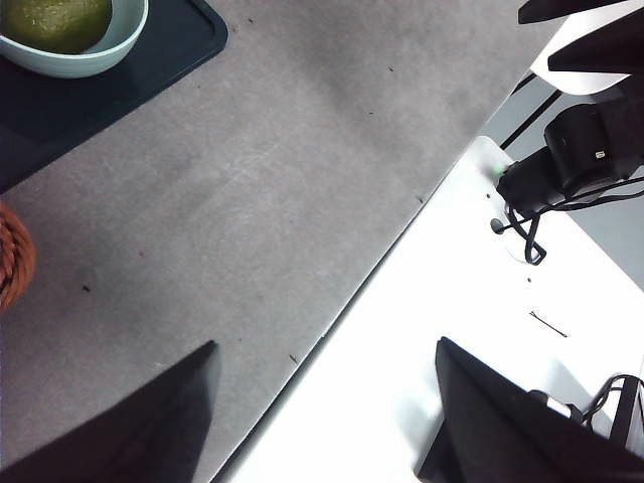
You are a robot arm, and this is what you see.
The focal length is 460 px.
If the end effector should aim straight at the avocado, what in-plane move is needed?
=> 20.3 cm left and 10.2 cm up.
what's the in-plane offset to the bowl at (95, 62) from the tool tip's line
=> 17.0 cm left and 7.6 cm up.
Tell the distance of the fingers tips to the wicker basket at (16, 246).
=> 22.0 cm.
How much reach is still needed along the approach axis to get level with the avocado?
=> 26.3 cm.
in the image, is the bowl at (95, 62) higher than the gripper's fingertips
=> Yes.
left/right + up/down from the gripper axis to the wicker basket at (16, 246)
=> 17.4 cm left and 2.0 cm down.
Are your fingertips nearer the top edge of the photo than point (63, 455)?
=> Yes.
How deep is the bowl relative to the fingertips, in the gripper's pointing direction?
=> 25.0 cm.
